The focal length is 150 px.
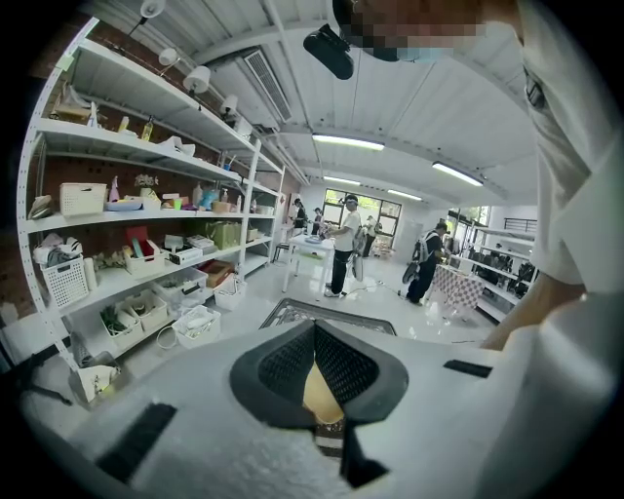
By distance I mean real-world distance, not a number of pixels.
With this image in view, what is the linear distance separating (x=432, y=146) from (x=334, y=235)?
8.402ft

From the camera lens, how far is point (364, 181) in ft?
15.487

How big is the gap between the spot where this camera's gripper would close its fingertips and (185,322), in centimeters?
140.6

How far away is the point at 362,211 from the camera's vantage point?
5.307 m

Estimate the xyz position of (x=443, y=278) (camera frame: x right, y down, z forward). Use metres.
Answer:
(2.469, 0.570, 2.180)

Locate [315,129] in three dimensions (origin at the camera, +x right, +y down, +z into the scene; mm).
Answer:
(78, -2308, 2388)

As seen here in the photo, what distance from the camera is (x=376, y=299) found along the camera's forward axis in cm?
233.0

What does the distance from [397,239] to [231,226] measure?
565.7 centimetres

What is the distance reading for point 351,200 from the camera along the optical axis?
203.9 cm

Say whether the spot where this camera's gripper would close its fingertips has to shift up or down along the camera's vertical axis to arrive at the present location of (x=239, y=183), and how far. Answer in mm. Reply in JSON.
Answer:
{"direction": "up", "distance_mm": 844}

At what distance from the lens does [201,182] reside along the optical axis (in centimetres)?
158.5

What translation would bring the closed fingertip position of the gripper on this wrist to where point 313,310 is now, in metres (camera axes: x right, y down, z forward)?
(0.003, 0.280, 0.636)

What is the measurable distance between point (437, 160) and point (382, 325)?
3.325 meters

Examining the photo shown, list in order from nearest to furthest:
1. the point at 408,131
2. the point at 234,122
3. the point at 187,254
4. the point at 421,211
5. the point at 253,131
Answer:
the point at 187,254
the point at 234,122
the point at 408,131
the point at 253,131
the point at 421,211

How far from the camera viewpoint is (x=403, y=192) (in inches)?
178.17

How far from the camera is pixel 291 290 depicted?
221.0 centimetres

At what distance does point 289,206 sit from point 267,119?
11.902 feet

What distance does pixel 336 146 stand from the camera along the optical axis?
3103 mm

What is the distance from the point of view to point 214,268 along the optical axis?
1.737 metres

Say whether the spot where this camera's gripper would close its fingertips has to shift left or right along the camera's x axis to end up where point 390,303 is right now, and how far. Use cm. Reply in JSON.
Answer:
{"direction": "right", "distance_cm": 134.9}

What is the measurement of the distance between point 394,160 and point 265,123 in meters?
2.987

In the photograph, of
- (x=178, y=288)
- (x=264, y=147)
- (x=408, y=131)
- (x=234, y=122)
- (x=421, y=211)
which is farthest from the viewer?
(x=421, y=211)

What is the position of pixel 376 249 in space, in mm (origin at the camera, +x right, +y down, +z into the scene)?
(2545, 79, 5428)

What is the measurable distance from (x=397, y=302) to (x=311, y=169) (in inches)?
187.17

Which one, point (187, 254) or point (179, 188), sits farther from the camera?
point (179, 188)

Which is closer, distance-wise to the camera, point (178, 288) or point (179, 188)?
point (178, 288)

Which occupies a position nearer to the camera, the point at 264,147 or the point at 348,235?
the point at 348,235
